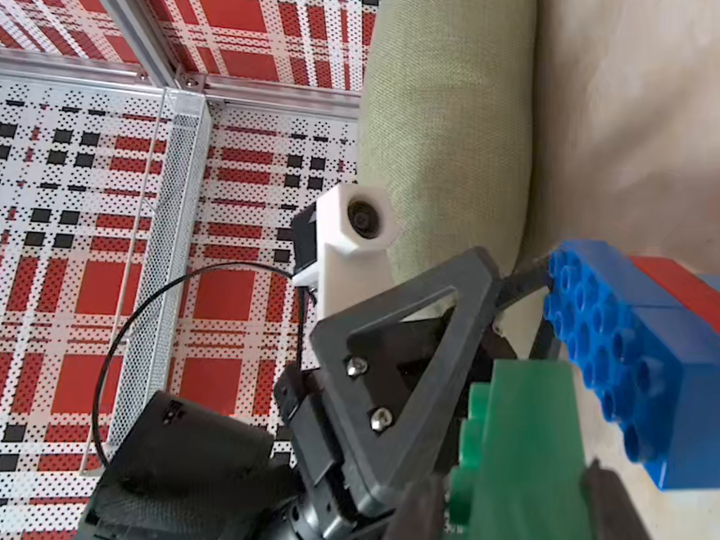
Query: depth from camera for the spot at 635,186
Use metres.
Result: It's about 0.260 metres away.
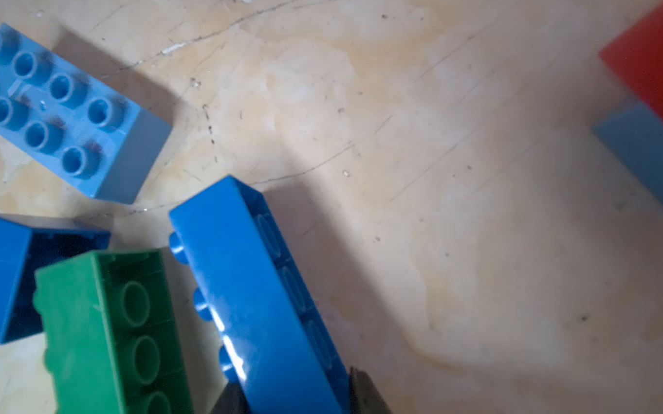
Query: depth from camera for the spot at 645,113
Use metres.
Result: It's about 0.097 metres away.
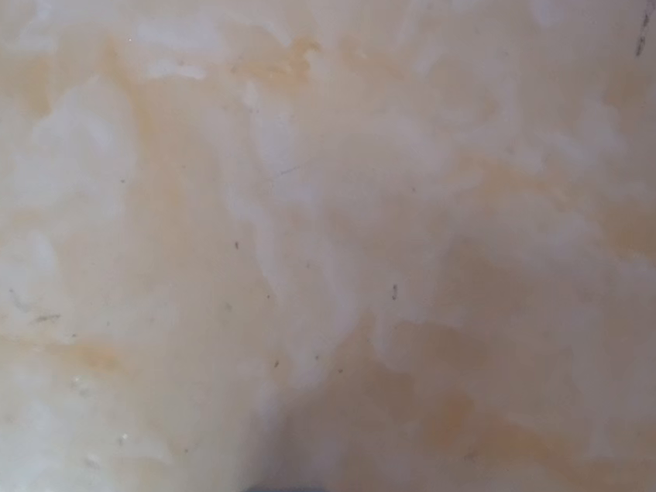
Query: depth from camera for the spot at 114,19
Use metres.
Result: It's about 0.115 metres away.
